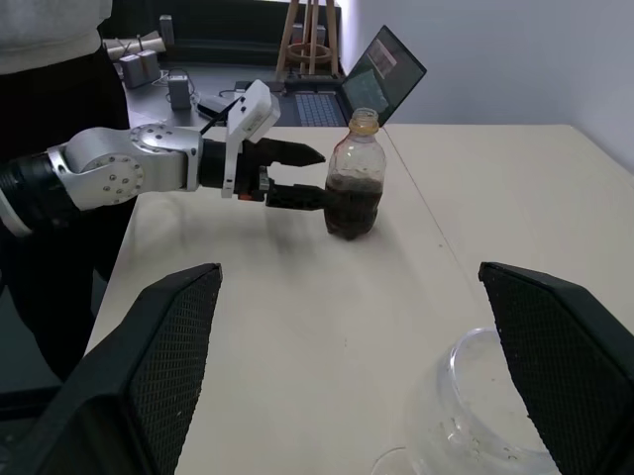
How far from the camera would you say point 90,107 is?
0.580 metres

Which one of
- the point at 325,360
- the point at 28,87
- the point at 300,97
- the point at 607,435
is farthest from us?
the point at 300,97

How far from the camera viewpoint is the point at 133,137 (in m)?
0.355

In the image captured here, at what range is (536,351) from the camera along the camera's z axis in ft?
0.258

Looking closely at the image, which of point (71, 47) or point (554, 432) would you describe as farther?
point (71, 47)

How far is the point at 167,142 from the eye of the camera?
1.198 feet

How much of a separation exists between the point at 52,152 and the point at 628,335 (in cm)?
39.0

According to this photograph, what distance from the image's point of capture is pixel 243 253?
1.453ft

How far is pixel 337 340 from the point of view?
37.1cm

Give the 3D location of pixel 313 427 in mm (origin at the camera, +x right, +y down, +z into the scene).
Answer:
(3, 152, 309)

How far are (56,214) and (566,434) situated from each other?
381 millimetres

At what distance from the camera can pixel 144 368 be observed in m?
0.061

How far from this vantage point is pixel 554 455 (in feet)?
0.241

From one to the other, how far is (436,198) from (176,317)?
520mm

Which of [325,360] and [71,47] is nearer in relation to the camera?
[325,360]

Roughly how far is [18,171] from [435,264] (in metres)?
0.418

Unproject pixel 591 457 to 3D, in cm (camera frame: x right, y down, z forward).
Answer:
(4.7, 3.6, 6.4)

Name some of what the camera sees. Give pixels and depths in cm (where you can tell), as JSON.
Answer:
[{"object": "wine glass", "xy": [485, 406]}, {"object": "person", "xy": [50, 59], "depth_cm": 50.0}]
